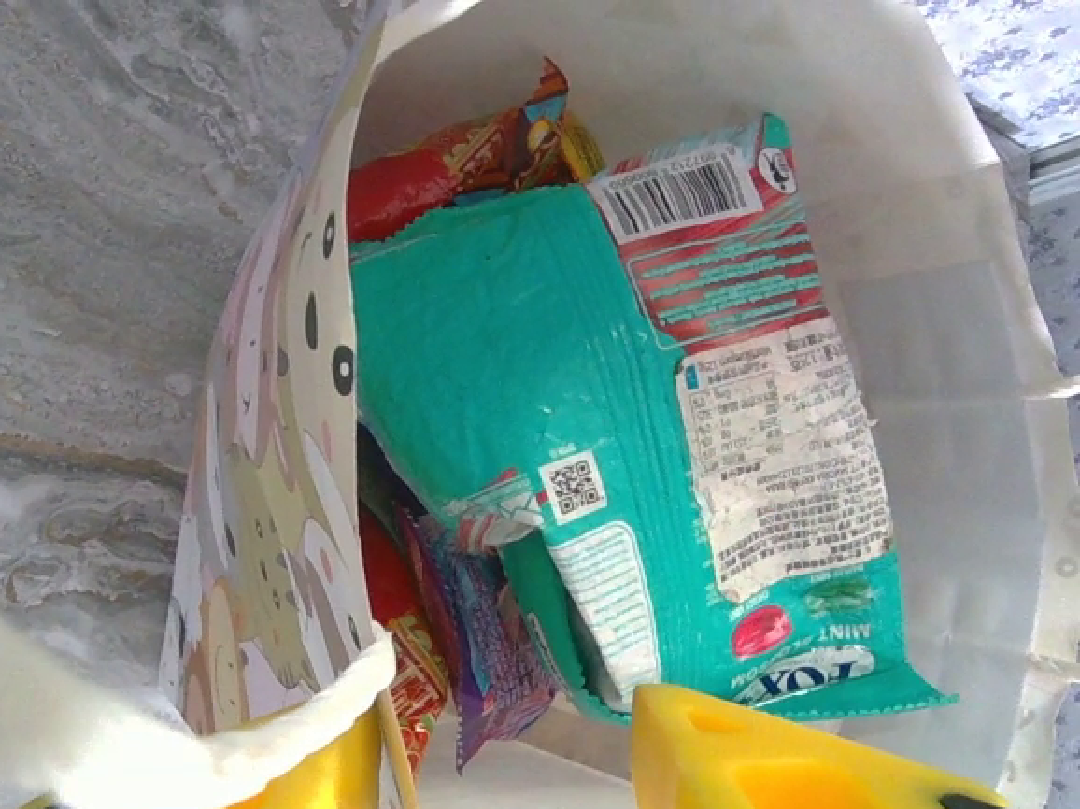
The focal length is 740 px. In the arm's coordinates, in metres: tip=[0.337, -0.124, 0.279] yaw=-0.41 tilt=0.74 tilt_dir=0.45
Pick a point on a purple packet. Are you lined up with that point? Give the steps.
Purple packet: at (483, 636)
Going straight down, the gripper lands at: (194, 574)
Error right in the picture ≈ 0.047 m
Error up in the picture ≈ -0.006 m
Picture right, in the arm's axes = (cos(yaw), sin(yaw)) = (cos(-0.41), sin(-0.41)) = (0.917, -0.399)
Picture up, in the arm's axes = (-sin(yaw), cos(yaw)) = (0.399, 0.917)
Move = error right · picture right + error up · picture up = 0.047 · (0.917, -0.399) + (-0.006) · (0.399, 0.917) = (0.041, -0.024) m
Target = tip + move = (0.337, -0.124) + (0.041, -0.024) = (0.378, -0.148) m
Length of the move = √(0.041² + (-0.024)²) = 0.048 m
Lined up (within 0.02 m)? 0.048 ≥ 0.02, so no
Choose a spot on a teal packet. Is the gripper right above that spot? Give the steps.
Teal packet: at (520, 355)
Going straight down, the gripper lands at: (194, 574)
Error right in the picture ≈ 0.029 m
Error up in the picture ≈ 0.058 m
Picture right, in the arm's axes = (cos(yaw), sin(yaw)) = (cos(-0.41), sin(-0.41)) = (0.917, -0.399)
Picture up, in the arm's axes = (-sin(yaw), cos(yaw)) = (0.399, 0.917)
Move = error right · picture right + error up · picture up = 0.029 · (0.917, -0.399) + 0.058 · (0.399, 0.917) = (0.050, 0.042) m
Target = tip + move = (0.337, -0.124) + (0.050, 0.042) = (0.387, -0.082) m
Length of the move = √(0.050² + 0.042²) = 0.065 m
Lined up (within 0.02 m)? 0.065 ≥ 0.02, so no
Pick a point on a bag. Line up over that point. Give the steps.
Bag: at (987, 374)
Going straight down, the gripper lands at: (194, 574)
Error right in the picture ≈ 0.147 m
Error up in the picture ≈ 0.061 m
Picture right, in the arm's axes = (cos(yaw), sin(yaw)) = (cos(-0.41), sin(-0.41)) = (0.917, -0.399)
Picture up, in the arm's axes = (-sin(yaw), cos(yaw)) = (0.399, 0.917)
Move = error right · picture right + error up · picture up = 0.147 · (0.917, -0.399) + 0.061 · (0.399, 0.917) = (0.159, -0.003) m
Target = tip + move = (0.337, -0.124) + (0.159, -0.003) = (0.496, -0.127) m
Length of the move = √(0.159² + (-0.003)²) = 0.159 m
Lined up to begin with (within 0.02 m)? 0.159 ≥ 0.02, so no
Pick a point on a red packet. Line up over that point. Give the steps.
Red packet: at (445, 159)
Going straight down, the gripper lands at: (194, 574)
Error right in the picture ≈ 0.028 m
Error up in the picture ≈ 0.114 m
Picture right, in the arm's axes = (cos(yaw), sin(yaw)) = (cos(-0.41), sin(-0.41)) = (0.917, -0.399)
Picture up, in the arm's axes = (-sin(yaw), cos(yaw)) = (0.399, 0.917)
Move = error right · picture right + error up · picture up = 0.028 · (0.917, -0.399) + 0.114 · (0.399, 0.917) = (0.071, 0.093) m
Target = tip + move = (0.337, -0.124) + (0.071, 0.093) = (0.408, -0.031) m
Length of the move = √(0.071² + 0.093²) = 0.117 m
Lined up to begin with (within 0.02 m)? 0.117 ≥ 0.02, so no
